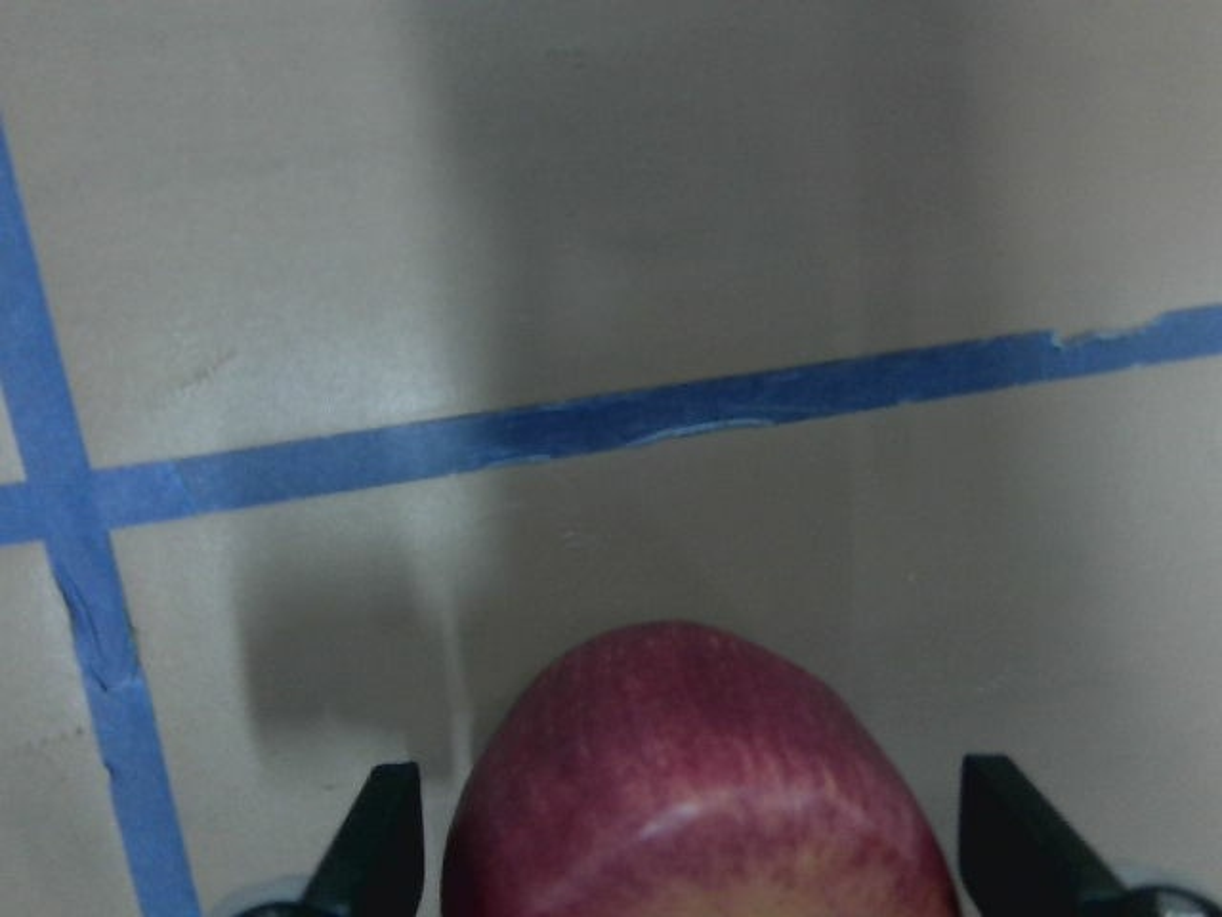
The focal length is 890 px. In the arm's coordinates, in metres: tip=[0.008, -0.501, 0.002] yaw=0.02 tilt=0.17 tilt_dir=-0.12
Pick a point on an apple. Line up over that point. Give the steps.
Apple: pixel (699, 782)
Where the gripper would land: (684, 779)
Gap right in the image ≈ -0.006 m
Gap up in the image ≈ 0.017 m
Image right, in the arm's axes = (cos(yaw), sin(yaw)) = (cos(0.02), sin(0.02)) = (1.000, 0.020)
Image up, in the arm's axes = (-sin(yaw), cos(yaw)) = (-0.020, 1.000)
Move = gap right × image right + gap up × image up = -0.006 × (1.000, 0.020) + 0.017 × (-0.020, 1.000) = (-0.006, 0.017) m
Goal = tip + move = (0.008, -0.501) + (-0.006, 0.017) = (0.002, -0.484) m
Distance to move = √((-0.006)² + 0.017²) = 0.018 m
Lined up already (within 0.02 m)? 0.018 < 0.02, so yes
